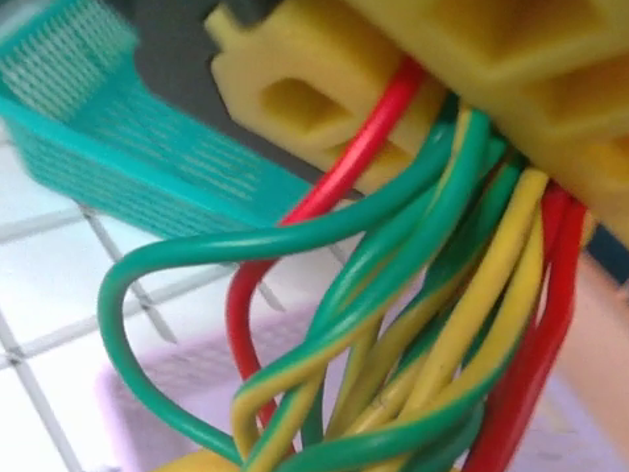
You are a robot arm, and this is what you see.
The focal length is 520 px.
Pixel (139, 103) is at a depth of 21.4 in.
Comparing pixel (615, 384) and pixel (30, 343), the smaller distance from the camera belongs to pixel (30, 343).
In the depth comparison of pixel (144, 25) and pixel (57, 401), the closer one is pixel (144, 25).
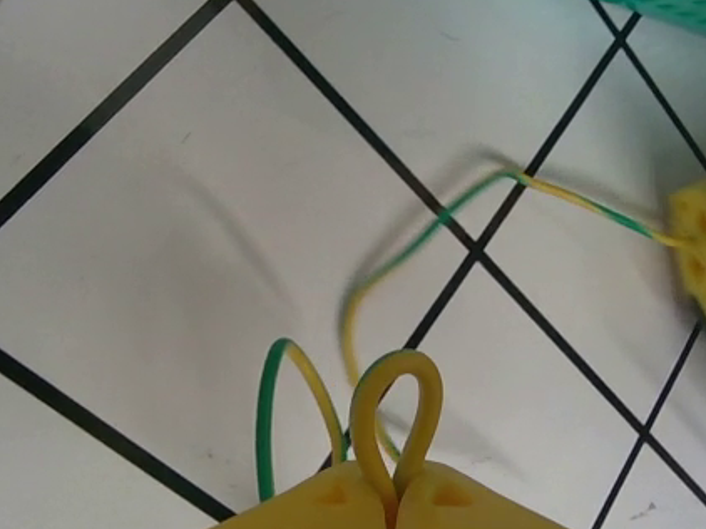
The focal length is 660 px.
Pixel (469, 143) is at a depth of 7.8 in.
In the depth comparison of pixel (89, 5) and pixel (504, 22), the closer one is pixel (89, 5).
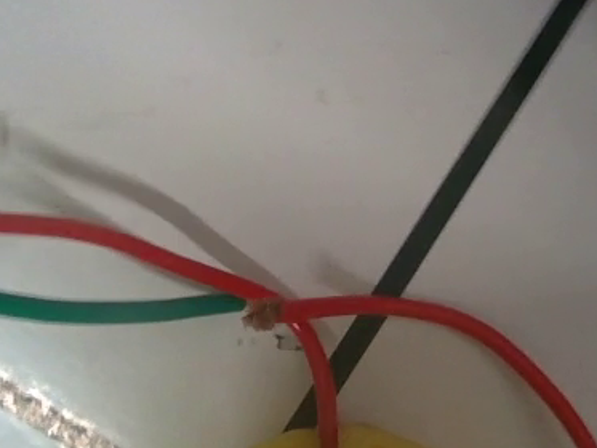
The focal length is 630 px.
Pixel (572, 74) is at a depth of 3.6 in.
